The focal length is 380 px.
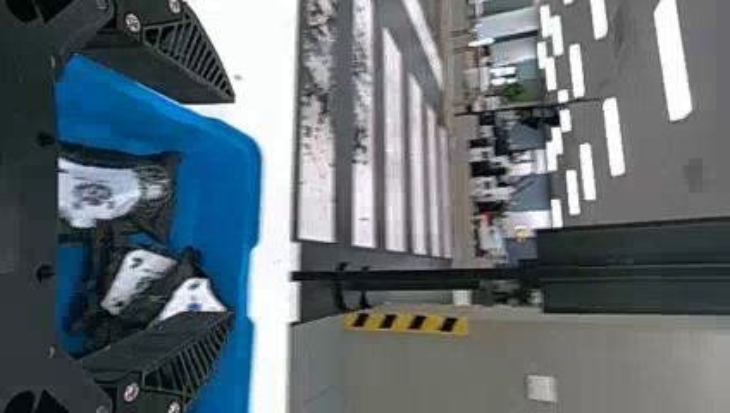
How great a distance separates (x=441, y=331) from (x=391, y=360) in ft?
1.187

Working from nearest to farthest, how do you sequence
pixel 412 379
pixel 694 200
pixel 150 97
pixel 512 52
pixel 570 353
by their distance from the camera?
pixel 150 97 < pixel 570 353 < pixel 412 379 < pixel 694 200 < pixel 512 52

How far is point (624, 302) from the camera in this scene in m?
1.342

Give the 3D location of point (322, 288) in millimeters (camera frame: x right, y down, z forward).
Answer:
(-277, 488, 2193)

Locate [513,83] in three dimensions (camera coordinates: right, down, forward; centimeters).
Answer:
(268.2, -227.2, 694.7)

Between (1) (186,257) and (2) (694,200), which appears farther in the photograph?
(2) (694,200)

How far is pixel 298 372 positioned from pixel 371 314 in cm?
64.8

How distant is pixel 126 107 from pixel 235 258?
18.0 centimetres

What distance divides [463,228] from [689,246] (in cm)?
572.9

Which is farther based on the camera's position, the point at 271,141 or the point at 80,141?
the point at 271,141

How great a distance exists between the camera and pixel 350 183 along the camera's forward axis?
8.812ft

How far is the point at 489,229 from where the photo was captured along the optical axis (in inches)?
287.23

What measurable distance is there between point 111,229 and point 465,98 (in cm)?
744.0

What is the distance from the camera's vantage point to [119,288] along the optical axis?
29.4 centimetres

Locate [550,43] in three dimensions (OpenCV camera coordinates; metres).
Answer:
(3.242, -2.910, 6.689)

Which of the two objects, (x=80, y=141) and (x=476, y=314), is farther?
(x=476, y=314)

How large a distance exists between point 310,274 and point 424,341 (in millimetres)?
911

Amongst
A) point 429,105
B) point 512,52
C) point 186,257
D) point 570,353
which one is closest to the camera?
point 186,257

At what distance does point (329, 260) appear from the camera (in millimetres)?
2300

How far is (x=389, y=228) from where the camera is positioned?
3.384m

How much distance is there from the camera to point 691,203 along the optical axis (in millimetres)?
3280

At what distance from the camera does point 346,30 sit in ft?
9.288

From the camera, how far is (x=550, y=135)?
678.1 centimetres
